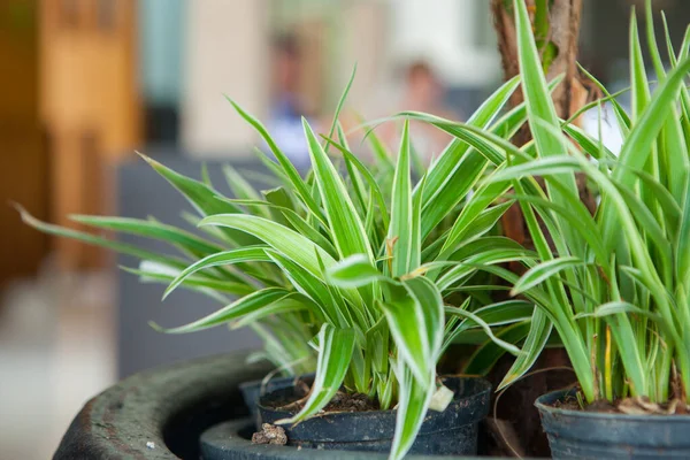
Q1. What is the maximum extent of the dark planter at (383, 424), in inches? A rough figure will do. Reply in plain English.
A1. From one end to the other, the dark planter at (383, 424) is roughly 5 inches.

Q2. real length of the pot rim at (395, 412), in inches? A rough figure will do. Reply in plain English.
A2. The overall length of the pot rim at (395, 412) works out to 5 inches.

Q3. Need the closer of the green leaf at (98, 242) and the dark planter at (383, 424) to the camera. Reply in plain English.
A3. Measured from the camera, the closer of the green leaf at (98, 242) and the dark planter at (383, 424) is the dark planter.

